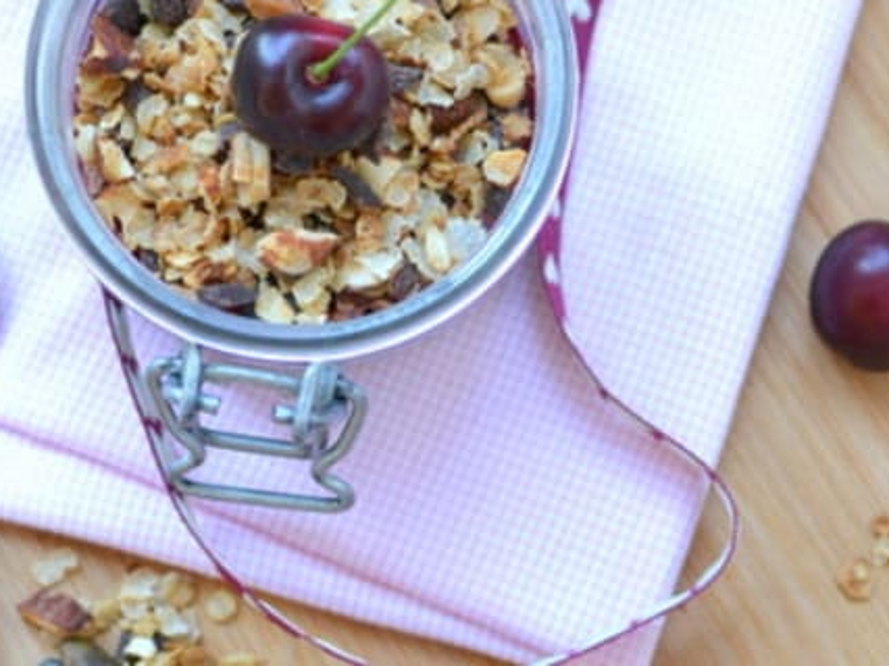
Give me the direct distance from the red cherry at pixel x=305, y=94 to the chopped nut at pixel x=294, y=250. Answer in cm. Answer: approximately 2.8 centimetres
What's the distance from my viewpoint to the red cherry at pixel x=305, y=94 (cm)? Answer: approximately 39.8 centimetres
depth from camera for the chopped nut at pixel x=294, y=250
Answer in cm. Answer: approximately 41.3 centimetres
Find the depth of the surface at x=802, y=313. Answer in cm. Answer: approximately 46.8 centimetres
